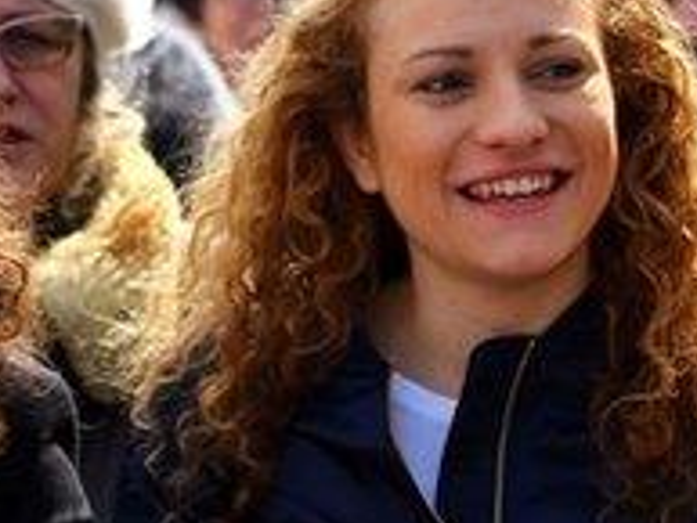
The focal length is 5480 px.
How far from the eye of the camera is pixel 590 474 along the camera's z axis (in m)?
4.96

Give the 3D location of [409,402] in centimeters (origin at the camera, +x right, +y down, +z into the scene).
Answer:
(6, 13, 510)

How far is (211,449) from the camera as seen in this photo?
5082 mm

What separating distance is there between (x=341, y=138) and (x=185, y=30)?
10.9 ft

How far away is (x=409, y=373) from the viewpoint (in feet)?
16.8

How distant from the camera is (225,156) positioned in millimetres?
5413

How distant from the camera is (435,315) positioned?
5.16 metres

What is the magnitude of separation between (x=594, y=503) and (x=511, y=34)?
1.52 ft

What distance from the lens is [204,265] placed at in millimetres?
5326

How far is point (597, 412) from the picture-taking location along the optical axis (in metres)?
4.98

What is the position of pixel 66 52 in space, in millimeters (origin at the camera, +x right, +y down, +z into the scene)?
(-340, -253, 6619)

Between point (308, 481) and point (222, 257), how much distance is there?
30 centimetres

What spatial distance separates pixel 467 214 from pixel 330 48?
28 cm

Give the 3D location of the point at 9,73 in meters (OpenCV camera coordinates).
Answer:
(-0.40, -0.22, 6.54)

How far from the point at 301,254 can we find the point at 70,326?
27.2 inches

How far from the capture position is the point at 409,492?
4.98 meters

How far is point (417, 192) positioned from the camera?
5092 mm
